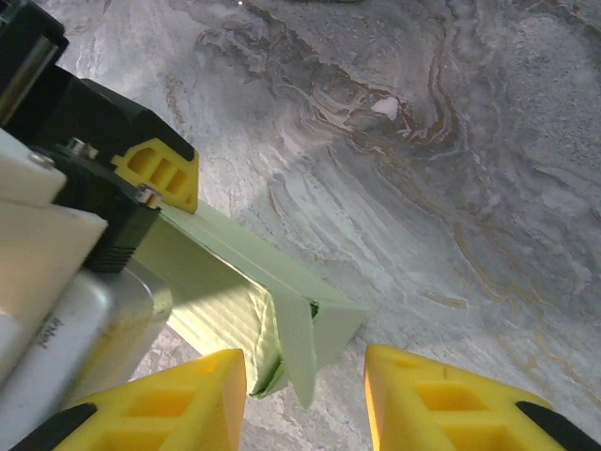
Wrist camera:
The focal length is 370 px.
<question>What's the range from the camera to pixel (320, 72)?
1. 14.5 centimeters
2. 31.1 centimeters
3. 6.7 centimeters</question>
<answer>2. 31.1 centimeters</answer>
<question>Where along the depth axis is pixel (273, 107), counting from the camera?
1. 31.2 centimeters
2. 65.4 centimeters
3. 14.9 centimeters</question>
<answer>1. 31.2 centimeters</answer>
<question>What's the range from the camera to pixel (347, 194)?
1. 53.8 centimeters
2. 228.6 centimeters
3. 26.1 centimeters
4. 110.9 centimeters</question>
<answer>3. 26.1 centimeters</answer>
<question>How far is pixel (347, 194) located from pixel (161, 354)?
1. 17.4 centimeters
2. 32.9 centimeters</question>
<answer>1. 17.4 centimeters</answer>
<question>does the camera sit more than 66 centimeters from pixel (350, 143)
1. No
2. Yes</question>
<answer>1. No</answer>
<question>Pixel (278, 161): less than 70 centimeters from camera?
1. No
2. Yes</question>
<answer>2. Yes</answer>
